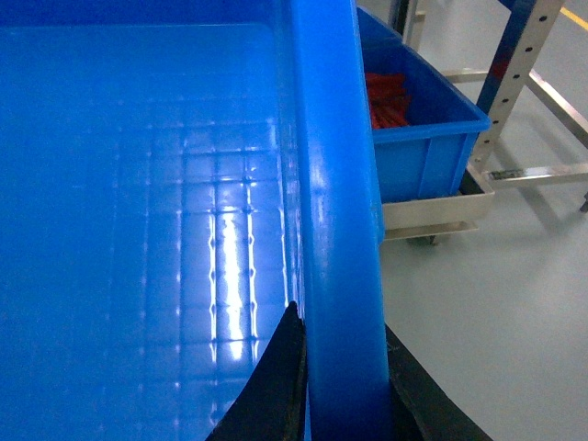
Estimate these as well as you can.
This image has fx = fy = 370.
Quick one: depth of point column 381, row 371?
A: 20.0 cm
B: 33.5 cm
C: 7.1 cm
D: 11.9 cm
C
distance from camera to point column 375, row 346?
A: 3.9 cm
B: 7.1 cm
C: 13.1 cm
B
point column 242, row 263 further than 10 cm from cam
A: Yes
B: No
A
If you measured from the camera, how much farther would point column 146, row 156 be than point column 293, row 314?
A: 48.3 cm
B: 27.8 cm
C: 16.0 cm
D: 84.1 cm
C
